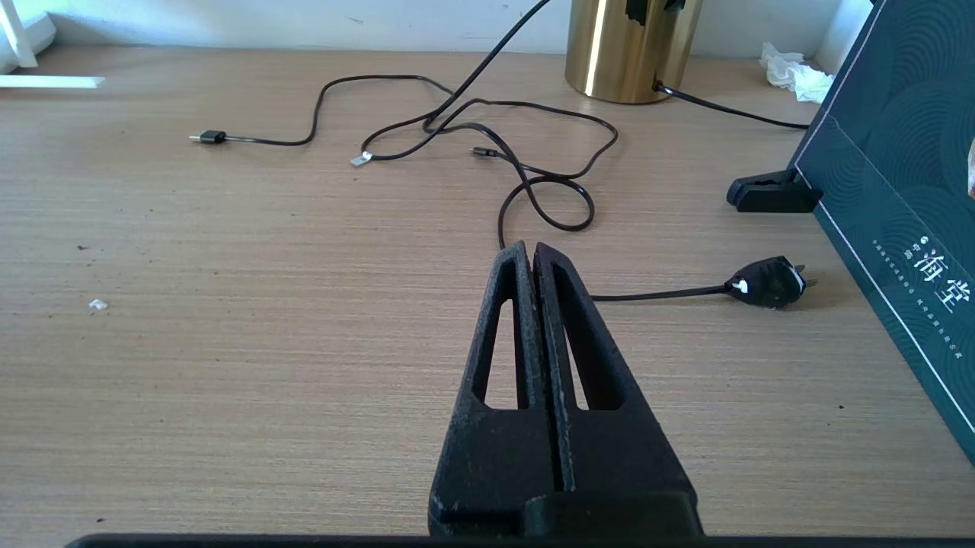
Q1. gripper aperture needed for the black plug near column 766, row 284? (in centimetres)
A1. approx. 3.1 cm

Q2. The black plug near column 766, row 284 — how long is it? (in centimetres)
A2. approx. 4.7 cm

